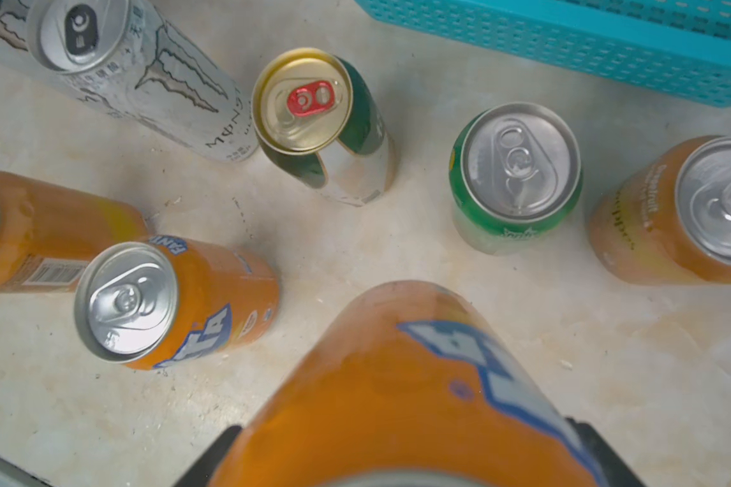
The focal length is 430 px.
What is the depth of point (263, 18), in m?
0.356
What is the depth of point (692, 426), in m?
0.266
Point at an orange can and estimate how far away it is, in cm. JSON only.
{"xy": [2, 231], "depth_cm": 22.4}
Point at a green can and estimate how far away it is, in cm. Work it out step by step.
Position in the image: (516, 159)
Opposite edges: (450, 183), (581, 171)
Apparent span = √((581 − 450)² + (183 − 171)²) = 132 px
Physical span ≈ 5.9 cm
Depth = focal length × physical span ÷ apparent span = 430 × 5.9 ÷ 132 = 19.2 cm
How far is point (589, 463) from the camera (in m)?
0.064
